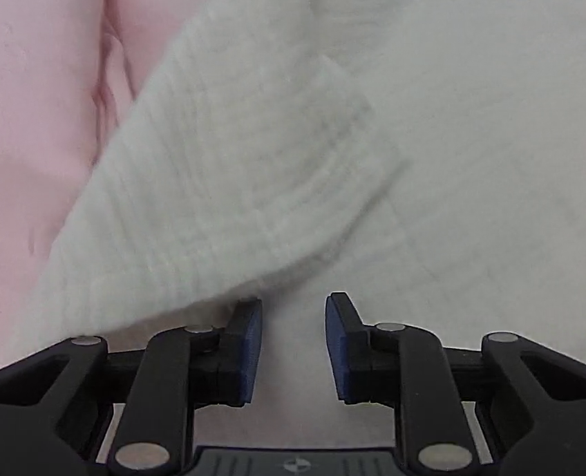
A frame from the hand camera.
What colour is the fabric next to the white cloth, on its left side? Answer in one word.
Pink
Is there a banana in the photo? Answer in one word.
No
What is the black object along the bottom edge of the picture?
It is the robot's or hand-held device's gripper.
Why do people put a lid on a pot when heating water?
A lid keeps the heat in so the water boils faster.
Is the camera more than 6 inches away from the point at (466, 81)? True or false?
true
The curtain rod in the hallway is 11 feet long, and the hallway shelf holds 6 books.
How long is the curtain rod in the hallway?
The curtain rod in the hallway is 11 feet long.
